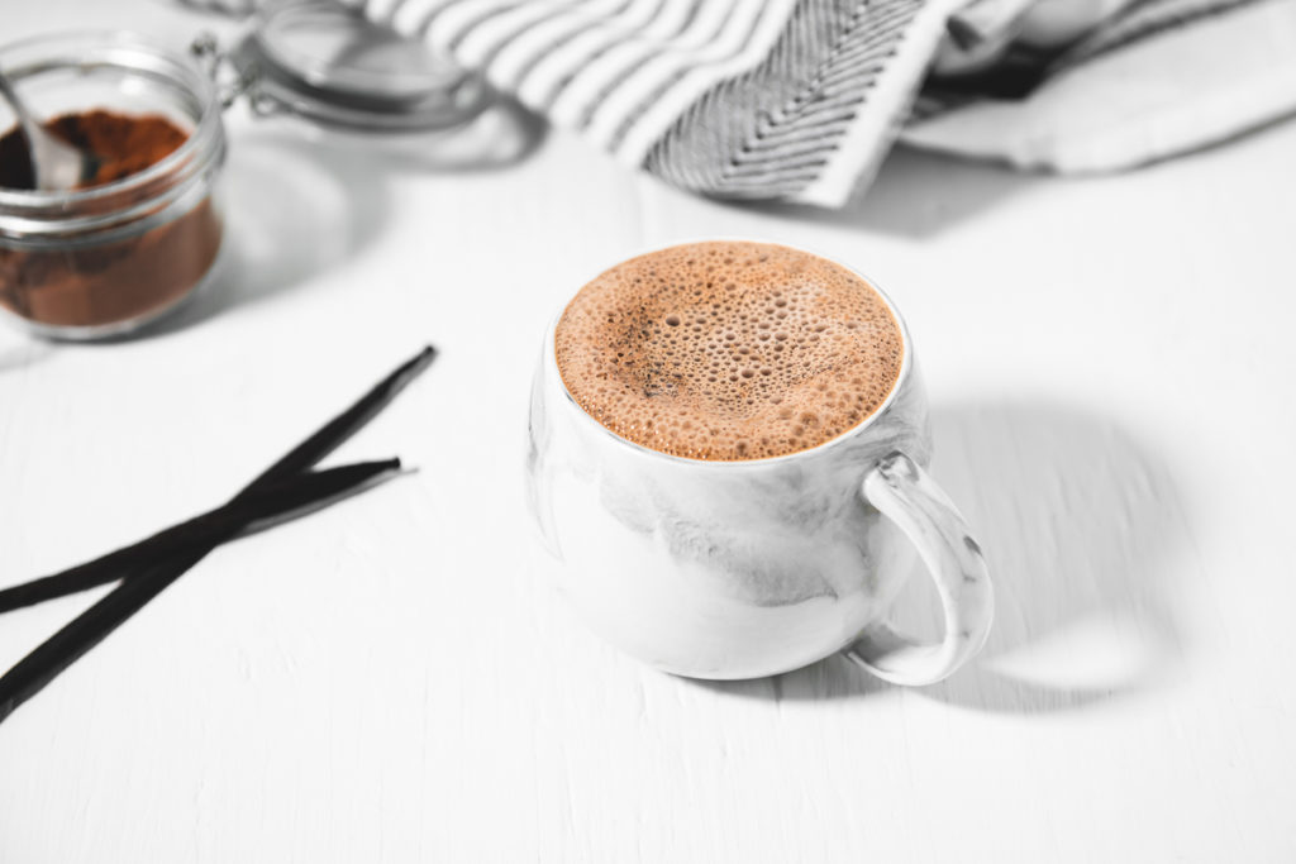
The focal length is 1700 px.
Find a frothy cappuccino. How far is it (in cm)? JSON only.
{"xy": [729, 349], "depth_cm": 41.0}
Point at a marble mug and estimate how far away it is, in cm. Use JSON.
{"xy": [756, 540], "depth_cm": 37.4}
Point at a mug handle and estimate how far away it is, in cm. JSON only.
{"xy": [946, 571], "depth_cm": 37.0}
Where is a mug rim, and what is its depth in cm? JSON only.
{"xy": [744, 462], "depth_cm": 36.9}
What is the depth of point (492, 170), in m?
0.601
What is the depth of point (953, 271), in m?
0.549
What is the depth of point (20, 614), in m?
0.440
